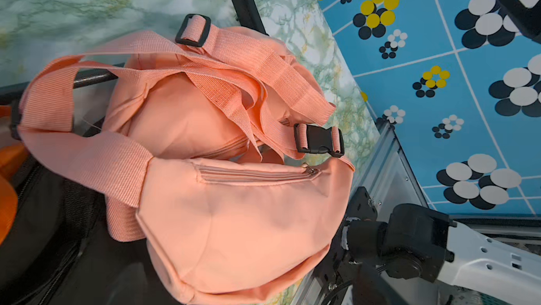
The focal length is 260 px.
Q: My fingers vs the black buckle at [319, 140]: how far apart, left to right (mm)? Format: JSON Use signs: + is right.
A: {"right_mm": 95}
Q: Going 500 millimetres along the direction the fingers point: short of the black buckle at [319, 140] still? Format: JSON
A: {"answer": false}
